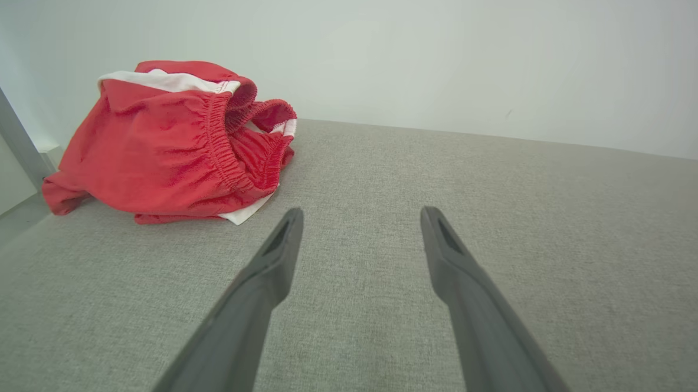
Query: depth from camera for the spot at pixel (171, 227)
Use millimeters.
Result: About 251 mm.
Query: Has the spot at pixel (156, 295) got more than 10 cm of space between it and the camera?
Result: Yes.
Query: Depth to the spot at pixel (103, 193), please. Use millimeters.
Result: About 233 mm.
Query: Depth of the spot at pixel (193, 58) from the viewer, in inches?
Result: About 25.0 in.
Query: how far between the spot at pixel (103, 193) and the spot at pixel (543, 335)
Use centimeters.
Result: About 35.1 cm.
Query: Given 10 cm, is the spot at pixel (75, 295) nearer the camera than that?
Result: No.
